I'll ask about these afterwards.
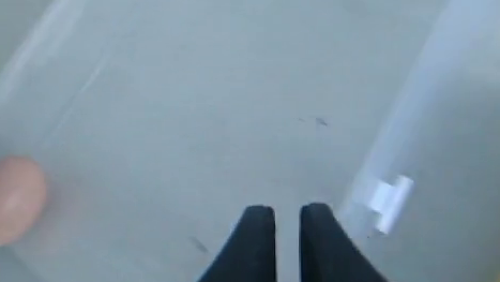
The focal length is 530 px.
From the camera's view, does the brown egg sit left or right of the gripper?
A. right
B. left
B
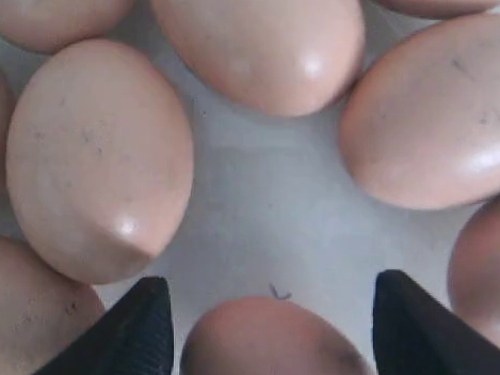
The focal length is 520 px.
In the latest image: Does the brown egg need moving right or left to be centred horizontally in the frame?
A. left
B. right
A
